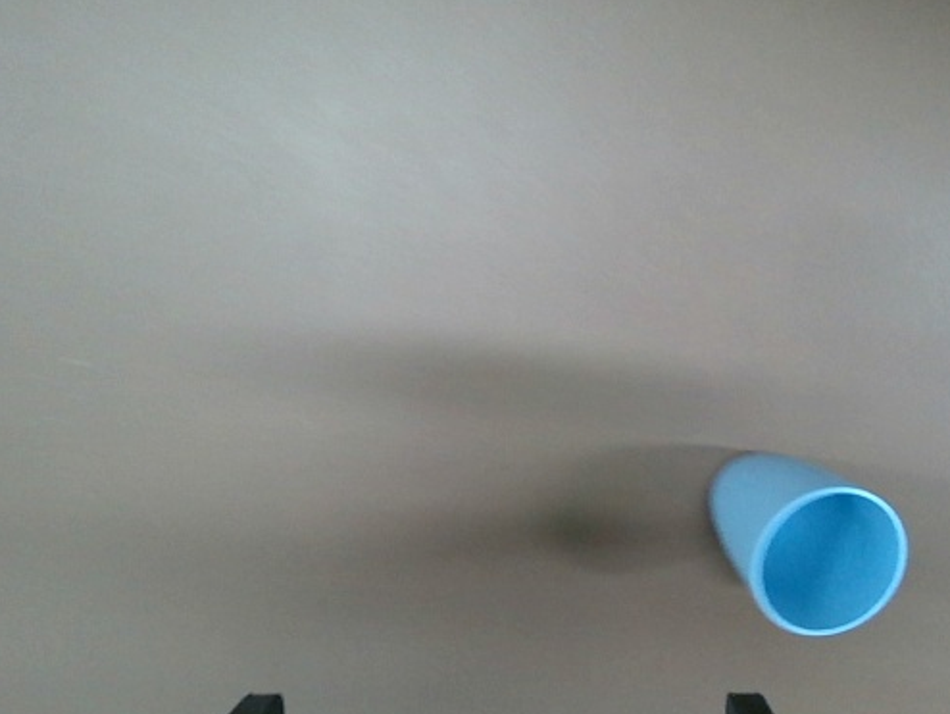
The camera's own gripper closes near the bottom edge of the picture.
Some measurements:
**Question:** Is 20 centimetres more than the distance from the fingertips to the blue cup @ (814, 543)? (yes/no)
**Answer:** no

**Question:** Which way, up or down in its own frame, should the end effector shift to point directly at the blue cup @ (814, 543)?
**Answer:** down

